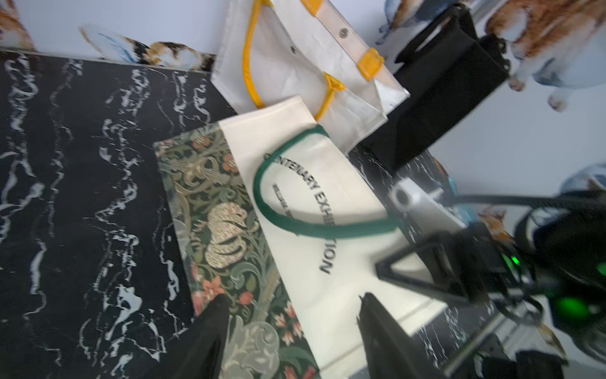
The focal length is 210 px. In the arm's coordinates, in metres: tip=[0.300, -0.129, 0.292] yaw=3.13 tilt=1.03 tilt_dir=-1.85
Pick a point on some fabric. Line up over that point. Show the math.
Fabric: pixel (228, 261)
Spot straight below the gripper: (238, 308)
Offset right in the picture ≈ -0.014 m
Offset up in the picture ≈ 0.042 m
Picture right, in the arm's axes = (cos(yaw), sin(yaw)) = (cos(3.13), sin(3.13)) = (-1.000, 0.012)
Picture up, in the arm's axes = (-sin(yaw), cos(yaw)) = (-0.012, -1.000)
Move = offset right * picture right + offset up * picture up = -0.014 * (-1.000, 0.012) + 0.042 * (-0.012, -1.000) = (0.013, -0.042) m
New position = tip + move = (0.300, -0.129) + (0.013, -0.042) = (0.313, -0.171) m
Length of the move = sqrt(0.013^2 + (-0.042)^2) = 0.044 m
Already lined up (within 0.02 m)? 0.044 >= 0.02, so no
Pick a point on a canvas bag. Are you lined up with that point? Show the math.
Canvas bag: pixel (289, 53)
Spot straight below the gripper: (238, 308)
Offset right in the picture ≈ 0.025 m
Offset up in the picture ≈ 0.322 m
Picture right, in the arm's axes = (cos(yaw), sin(yaw)) = (cos(3.13), sin(3.13)) = (-1.000, 0.012)
Picture up, in the arm's axes = (-sin(yaw), cos(yaw)) = (-0.012, -1.000)
Move = offset right * picture right + offset up * picture up = 0.025 * (-1.000, 0.012) + 0.322 * (-0.012, -1.000) = (-0.029, -0.322) m
New position = tip + move = (0.300, -0.129) + (-0.029, -0.322) = (0.271, -0.451) m
Length of the move = sqrt((-0.029)^2 + (-0.322)^2) = 0.323 m
Lined up (within 0.02 m)? 0.323 >= 0.02, so no
